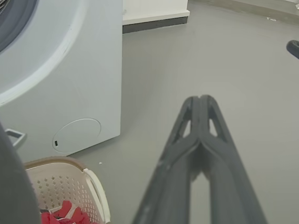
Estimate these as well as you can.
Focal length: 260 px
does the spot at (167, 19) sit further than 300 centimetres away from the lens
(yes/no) No
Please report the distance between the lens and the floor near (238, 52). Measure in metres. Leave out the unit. 1.182
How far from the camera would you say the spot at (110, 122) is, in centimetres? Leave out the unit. 72.4
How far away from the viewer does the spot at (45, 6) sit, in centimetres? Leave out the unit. 46.4
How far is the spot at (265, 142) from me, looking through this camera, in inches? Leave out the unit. 31.5
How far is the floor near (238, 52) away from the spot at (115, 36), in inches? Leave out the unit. 32.1
